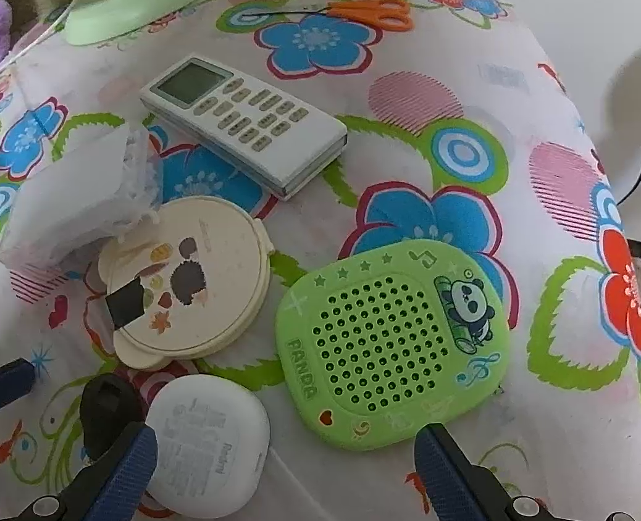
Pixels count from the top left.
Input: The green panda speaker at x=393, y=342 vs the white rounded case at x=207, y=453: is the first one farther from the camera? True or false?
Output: True
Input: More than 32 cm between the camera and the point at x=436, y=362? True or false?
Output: False
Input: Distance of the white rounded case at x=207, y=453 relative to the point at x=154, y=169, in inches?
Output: 4.9 in
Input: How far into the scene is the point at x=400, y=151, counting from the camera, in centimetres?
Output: 18.3 cm
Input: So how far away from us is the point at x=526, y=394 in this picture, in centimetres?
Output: 13.3 cm
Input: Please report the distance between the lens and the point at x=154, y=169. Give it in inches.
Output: 6.3 in
